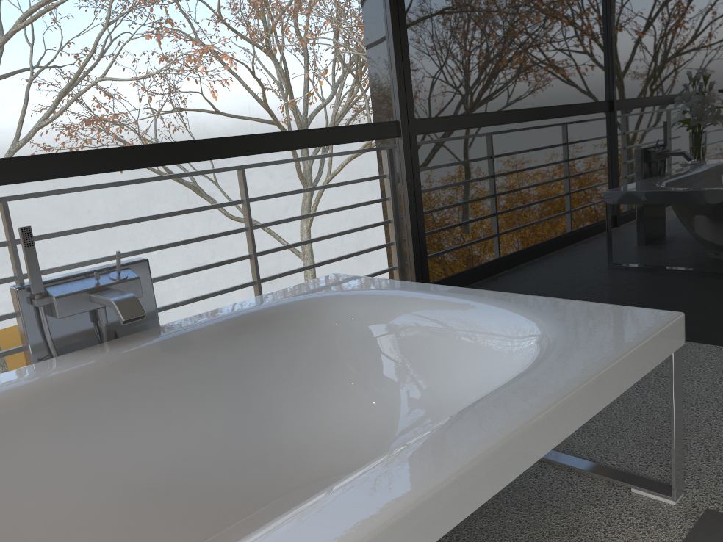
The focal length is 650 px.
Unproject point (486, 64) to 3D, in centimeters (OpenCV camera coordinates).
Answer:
(62, -103, 322)

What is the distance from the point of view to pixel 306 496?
74.4 inches

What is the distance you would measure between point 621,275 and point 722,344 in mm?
499

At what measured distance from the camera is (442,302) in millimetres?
2037

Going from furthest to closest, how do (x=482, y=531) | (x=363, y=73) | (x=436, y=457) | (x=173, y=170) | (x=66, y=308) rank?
(x=363, y=73), (x=173, y=170), (x=66, y=308), (x=482, y=531), (x=436, y=457)

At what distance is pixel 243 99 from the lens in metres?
4.67

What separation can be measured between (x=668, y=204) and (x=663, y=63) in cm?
58

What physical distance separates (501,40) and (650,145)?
0.89m

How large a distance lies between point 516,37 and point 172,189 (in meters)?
2.36

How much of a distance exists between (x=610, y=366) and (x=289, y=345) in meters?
1.09

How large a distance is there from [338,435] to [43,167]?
143 cm

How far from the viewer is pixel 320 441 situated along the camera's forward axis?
2.05m

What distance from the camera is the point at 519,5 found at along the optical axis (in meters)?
3.03

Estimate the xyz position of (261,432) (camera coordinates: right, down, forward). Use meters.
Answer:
(-0.31, 0.50, 2.00)

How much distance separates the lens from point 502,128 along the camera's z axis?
10.6 feet

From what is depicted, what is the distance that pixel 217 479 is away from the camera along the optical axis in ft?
6.10

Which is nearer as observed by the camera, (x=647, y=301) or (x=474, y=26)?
(x=647, y=301)

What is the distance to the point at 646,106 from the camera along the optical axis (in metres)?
2.72

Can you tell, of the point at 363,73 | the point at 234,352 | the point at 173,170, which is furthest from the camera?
the point at 363,73

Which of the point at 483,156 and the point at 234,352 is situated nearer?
the point at 234,352

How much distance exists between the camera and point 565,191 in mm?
3076

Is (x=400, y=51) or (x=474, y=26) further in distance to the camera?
(x=400, y=51)

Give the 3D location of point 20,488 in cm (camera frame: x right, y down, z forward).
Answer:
(-82, 53, 159)
